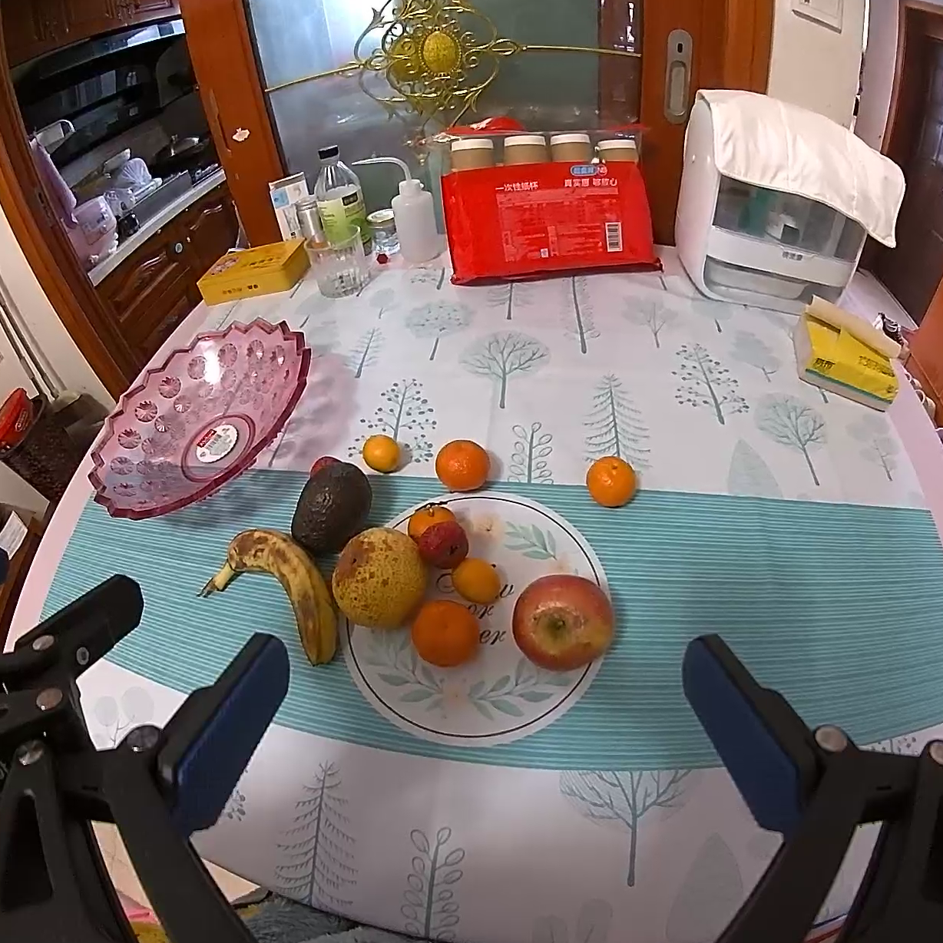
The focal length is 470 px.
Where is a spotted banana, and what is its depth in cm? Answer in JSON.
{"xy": [301, 587], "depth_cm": 31.9}
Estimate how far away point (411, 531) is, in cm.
35.4
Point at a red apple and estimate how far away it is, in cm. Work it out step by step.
Location: (564, 621)
Opposite edges: (512, 619), (613, 627)
Size in pixels = sqrt((613 - 512)**2 + (627 - 619)**2) = 101 px
Real size ~ 6.5 cm
Depth = focal length * real size / size in pixels = 470 * 6.5 / 101 = 30.2 cm
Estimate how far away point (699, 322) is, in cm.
53.0
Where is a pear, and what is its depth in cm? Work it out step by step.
Location: (379, 579)
Opposite edges: (365, 626), (397, 530)
Size in pixels = sqrt((397 - 365)**2 + (626 - 530)**2) = 101 px
Real size ~ 7.1 cm
Depth = focal length * real size / size in pixels = 470 * 7.1 / 101 = 33.0 cm
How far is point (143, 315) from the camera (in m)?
1.19
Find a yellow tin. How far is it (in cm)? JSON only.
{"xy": [253, 272], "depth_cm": 61.6}
